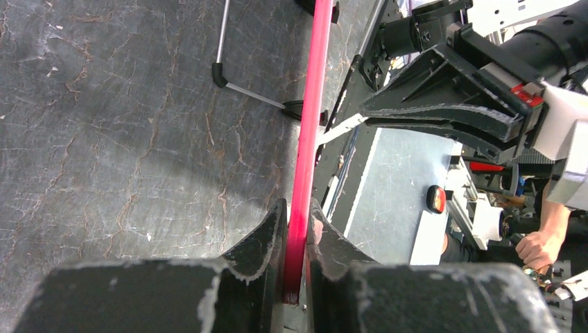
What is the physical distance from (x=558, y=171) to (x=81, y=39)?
34.8 centimetres

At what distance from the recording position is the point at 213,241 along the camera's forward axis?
31.7cm

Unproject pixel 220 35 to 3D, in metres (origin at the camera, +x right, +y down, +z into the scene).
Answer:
(-0.083, -0.140, 0.317)

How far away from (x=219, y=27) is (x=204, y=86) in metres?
0.067

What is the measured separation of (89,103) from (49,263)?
12.5 cm

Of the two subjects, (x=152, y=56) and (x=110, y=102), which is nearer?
(x=110, y=102)

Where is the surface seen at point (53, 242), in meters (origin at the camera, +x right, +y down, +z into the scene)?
(-0.183, 0.056, 0.221)

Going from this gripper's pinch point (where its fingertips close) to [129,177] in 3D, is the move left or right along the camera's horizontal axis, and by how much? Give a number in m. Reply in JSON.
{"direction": "left", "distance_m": 0.144}

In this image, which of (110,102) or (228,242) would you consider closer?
(110,102)

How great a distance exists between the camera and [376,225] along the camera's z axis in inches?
22.22

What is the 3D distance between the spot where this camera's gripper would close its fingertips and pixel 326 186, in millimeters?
308

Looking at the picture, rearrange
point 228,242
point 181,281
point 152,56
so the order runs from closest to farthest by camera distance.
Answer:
point 181,281, point 152,56, point 228,242

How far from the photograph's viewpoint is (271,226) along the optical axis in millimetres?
107

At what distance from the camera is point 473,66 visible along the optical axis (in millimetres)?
226

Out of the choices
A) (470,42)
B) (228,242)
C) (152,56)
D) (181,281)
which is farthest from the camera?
(228,242)

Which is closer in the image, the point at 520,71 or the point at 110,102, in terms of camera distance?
the point at 520,71

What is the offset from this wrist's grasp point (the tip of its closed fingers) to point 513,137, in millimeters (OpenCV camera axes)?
(152, -40, 58)

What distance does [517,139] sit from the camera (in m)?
0.213

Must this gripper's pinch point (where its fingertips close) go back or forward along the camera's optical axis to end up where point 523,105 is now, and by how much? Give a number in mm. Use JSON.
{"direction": "forward", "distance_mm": 42}

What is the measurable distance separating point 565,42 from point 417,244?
0.560 meters

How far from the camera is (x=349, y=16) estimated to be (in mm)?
489

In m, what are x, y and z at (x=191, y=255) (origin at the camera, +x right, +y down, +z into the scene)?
(-0.108, 0.089, 0.301)

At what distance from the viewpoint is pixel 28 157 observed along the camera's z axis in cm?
20.9

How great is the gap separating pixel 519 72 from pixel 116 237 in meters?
0.331

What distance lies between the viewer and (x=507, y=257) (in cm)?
100.0

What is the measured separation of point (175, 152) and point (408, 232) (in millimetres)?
551

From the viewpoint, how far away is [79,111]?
0.230 m
